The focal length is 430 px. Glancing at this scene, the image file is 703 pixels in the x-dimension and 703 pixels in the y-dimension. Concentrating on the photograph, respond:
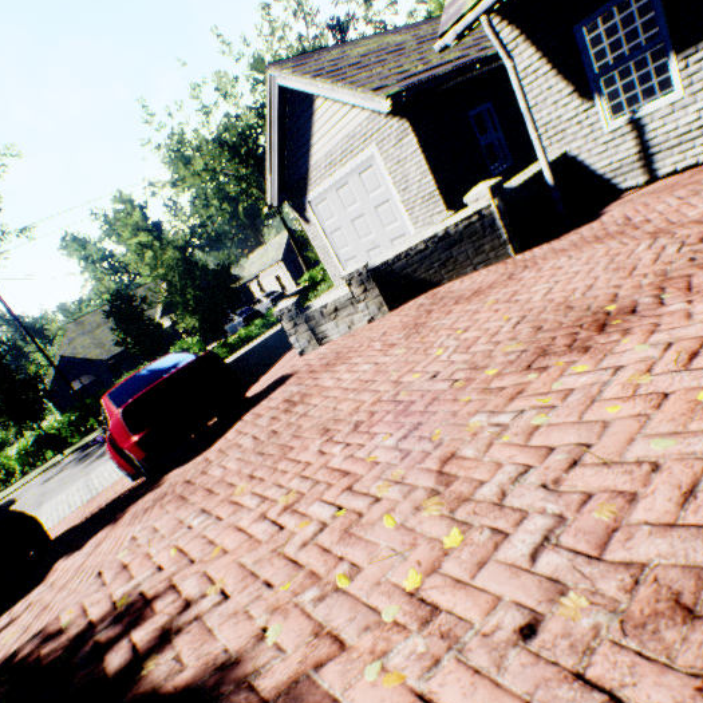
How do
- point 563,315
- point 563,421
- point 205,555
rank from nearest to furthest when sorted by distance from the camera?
1. point 563,421
2. point 205,555
3. point 563,315

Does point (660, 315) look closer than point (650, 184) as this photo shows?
Yes

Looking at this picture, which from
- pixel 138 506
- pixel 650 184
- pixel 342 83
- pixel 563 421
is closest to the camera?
pixel 563 421

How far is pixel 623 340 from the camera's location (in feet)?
9.78

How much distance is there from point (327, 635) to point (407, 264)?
5.65 metres

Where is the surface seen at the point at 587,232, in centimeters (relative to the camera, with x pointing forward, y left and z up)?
(623, -329, 165)

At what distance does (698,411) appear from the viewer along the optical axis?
2.11 m

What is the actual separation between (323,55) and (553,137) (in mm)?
6593

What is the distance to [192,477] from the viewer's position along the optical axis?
4.75m

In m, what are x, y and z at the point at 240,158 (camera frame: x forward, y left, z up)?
(34.34, 8.76, 15.01)

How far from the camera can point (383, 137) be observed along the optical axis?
1011 centimetres

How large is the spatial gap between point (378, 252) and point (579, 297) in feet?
28.4

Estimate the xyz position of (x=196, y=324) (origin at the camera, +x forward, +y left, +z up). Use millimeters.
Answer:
(17893, 6543, 1085)

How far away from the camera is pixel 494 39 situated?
6.47 metres

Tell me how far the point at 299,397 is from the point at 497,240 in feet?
12.7

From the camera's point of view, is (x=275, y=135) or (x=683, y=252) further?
(x=275, y=135)

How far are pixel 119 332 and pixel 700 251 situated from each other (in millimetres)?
27451

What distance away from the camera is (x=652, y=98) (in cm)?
696

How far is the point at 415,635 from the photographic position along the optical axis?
1.70 m

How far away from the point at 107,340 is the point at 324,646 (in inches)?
1625

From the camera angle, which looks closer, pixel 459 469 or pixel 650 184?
pixel 459 469

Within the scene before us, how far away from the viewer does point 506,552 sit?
72.7 inches

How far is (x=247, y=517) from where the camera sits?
328 cm
